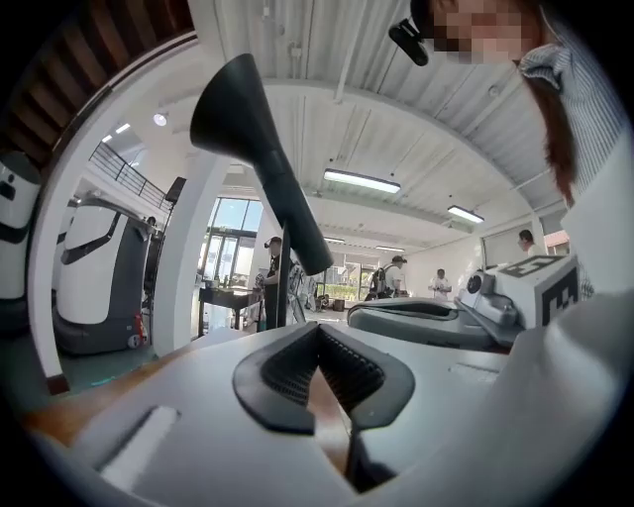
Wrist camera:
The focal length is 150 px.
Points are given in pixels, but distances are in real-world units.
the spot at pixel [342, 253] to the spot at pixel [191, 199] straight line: 490 cm
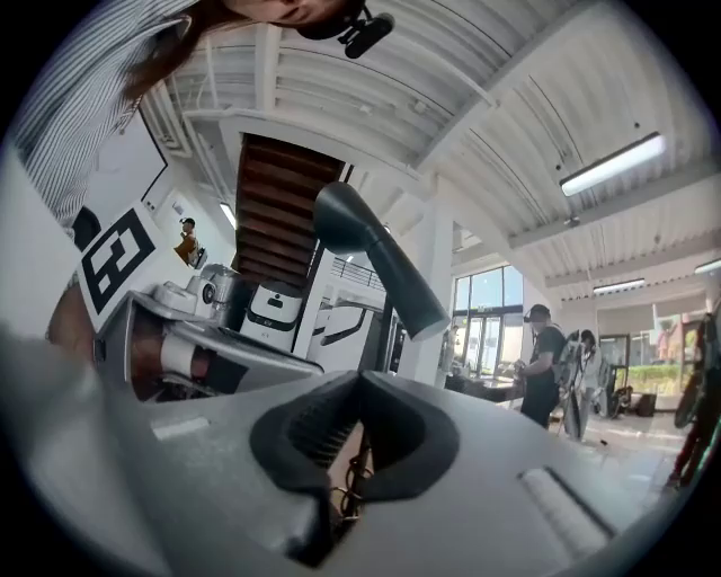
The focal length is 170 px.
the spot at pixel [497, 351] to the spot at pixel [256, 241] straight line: 791 cm
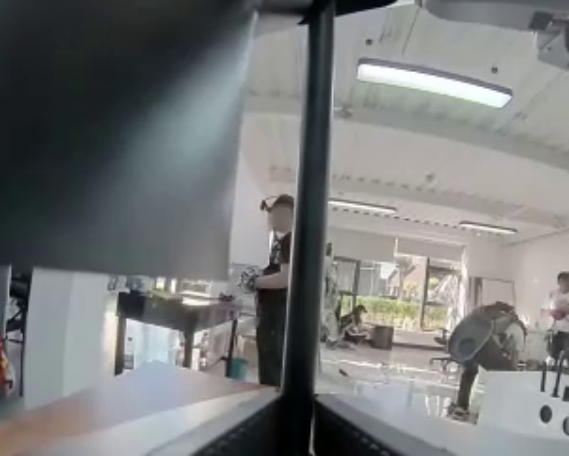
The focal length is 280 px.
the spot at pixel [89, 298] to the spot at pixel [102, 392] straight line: 63 cm
